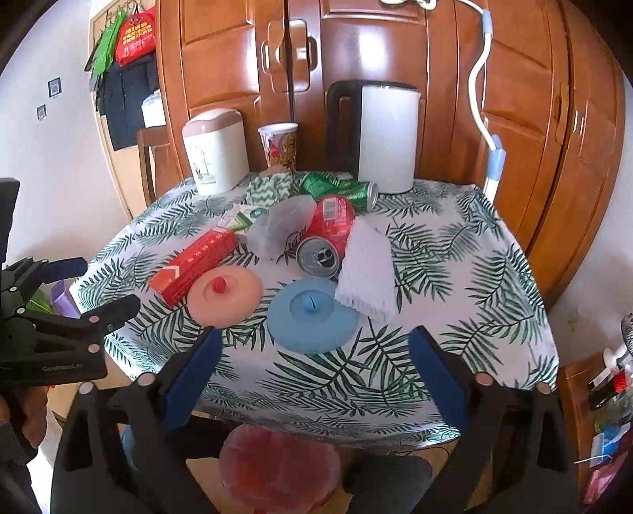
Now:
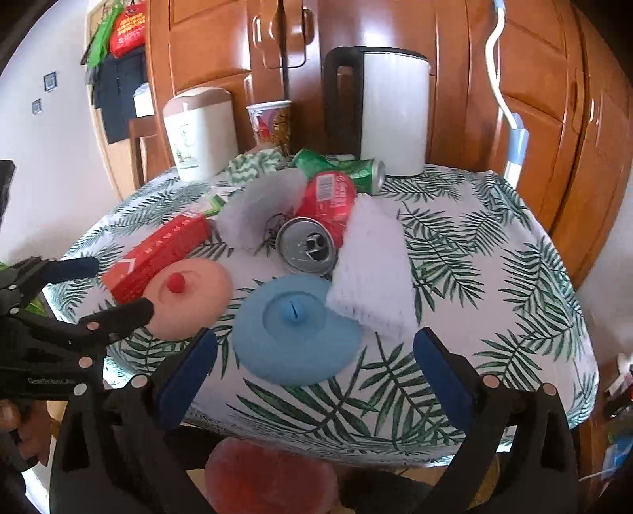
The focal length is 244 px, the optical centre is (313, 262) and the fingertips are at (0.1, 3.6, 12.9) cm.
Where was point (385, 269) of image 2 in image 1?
[374, 274]
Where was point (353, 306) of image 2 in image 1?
[352, 298]
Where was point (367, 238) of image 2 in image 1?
[363, 251]
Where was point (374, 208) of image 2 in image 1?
[368, 228]
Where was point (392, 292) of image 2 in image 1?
[379, 289]
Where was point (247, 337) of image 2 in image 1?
[278, 322]
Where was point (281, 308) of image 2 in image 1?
[302, 302]
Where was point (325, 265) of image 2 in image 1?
[332, 270]
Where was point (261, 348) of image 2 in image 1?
[289, 330]
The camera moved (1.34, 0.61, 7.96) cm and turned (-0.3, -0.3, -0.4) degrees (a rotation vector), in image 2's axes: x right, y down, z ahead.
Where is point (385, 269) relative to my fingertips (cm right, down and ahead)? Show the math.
Same point in image 1: (374, 274)
Lens distortion: small
Without the rotation = (374, 274) rotated by (0.3, 0.3, 0.4) degrees = (375, 273)
Shift in x = 375 − 385 = -10 px
Pixels from centre = 375 − 313 = 62 px
Depth = (focal length × move right − pixels from centre × move ahead) / shift = (244 × 1.34 − 62 × 7.96) / (-10) = (326.96 − 493.52) / (-10) = -166.56 / (-10) = 16.7 cm
Right of the camera ≈ 5.1 cm
Down from the camera ≈ 0.5 cm
Offset = (right, down, depth) − fingertips = (5.1, 0.5, 16.7) − (0.1, 3.6, 12.9) = (5.0, -3.1, 3.8) cm
Between the fingers? no
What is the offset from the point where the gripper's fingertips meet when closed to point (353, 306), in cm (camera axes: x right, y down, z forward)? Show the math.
Same point in image 1: (352, 298)
Lens distortion: small
Without the rotation = (352, 298) rotated by (0.3, 0.3, 0.4) degrees = (353, 297)
Shift in y = 297 − 306 = -9 px, too small to triangulate
Estimated depth ≈ 15.2 cm
Right of the camera = (x − centre x) × depth / focal length = (353 − 313) × 15.2 / 244 = 2.5 cm
Down from the camera = (y − centre y) × depth / focal length = (306 − 262) × 15.2 / 244 = 2.7 cm
Offset = (right, down, depth) − fingertips = (2.5, 2.7, 15.2) − (0.1, 3.6, 12.9) = (2.4, -0.9, 2.3) cm
Between the fingers? no
